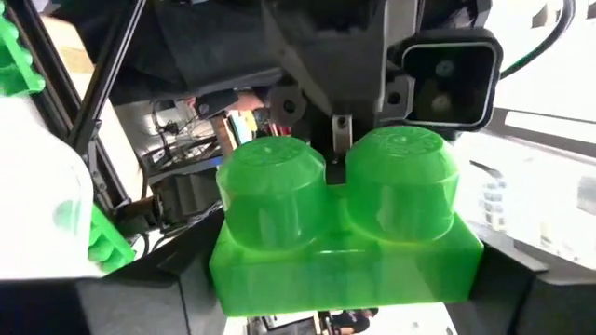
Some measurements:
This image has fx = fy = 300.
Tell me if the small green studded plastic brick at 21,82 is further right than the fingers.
no
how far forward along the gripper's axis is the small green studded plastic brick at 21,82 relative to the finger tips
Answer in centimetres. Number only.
27.5
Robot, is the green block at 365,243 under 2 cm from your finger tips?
no
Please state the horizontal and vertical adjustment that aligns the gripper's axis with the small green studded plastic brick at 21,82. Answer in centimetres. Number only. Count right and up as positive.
(-33.6, 2.7)
